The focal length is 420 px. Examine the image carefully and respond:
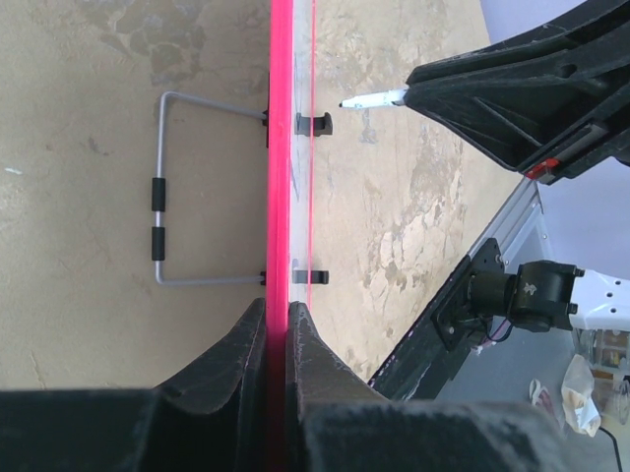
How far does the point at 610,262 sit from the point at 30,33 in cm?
91.1

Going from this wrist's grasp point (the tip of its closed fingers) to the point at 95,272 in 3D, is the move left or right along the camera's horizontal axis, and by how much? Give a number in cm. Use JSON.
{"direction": "left", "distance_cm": 14.6}

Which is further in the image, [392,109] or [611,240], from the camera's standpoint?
[611,240]

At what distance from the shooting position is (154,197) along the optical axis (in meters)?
0.325

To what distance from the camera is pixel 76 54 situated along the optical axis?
28.9 centimetres

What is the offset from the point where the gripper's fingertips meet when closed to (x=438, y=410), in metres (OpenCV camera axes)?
(0.022, -0.012, -0.114)

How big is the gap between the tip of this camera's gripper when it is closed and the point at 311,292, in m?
0.292

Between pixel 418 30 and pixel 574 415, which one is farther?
pixel 574 415

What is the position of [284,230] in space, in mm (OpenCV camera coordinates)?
(-8, -1, 113)

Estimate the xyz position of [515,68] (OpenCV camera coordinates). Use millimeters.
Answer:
(102, -86, 218)

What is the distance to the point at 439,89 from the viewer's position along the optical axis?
0.768 feet

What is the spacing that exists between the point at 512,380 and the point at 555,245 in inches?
11.15

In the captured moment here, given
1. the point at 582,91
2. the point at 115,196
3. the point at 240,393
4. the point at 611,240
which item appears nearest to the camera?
the point at 240,393

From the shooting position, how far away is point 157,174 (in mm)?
328

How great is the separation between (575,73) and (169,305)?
306 millimetres

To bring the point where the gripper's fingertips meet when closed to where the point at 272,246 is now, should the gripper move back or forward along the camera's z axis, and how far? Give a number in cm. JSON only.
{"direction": "back", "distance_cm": 3.5}

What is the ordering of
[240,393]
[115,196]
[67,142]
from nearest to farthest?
1. [240,393]
2. [67,142]
3. [115,196]

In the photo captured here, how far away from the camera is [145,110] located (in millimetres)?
322

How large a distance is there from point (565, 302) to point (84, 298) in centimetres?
51.8

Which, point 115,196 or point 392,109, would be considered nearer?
point 115,196

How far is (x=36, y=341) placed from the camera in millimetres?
276

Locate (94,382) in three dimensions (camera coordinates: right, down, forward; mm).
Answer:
(-160, 106, 300)

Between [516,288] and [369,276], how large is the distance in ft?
0.691

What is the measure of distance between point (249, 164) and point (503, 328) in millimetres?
528

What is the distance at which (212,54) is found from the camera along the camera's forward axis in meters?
0.359

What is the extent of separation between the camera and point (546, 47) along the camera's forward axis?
0.221 meters

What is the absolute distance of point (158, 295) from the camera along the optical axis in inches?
13.04
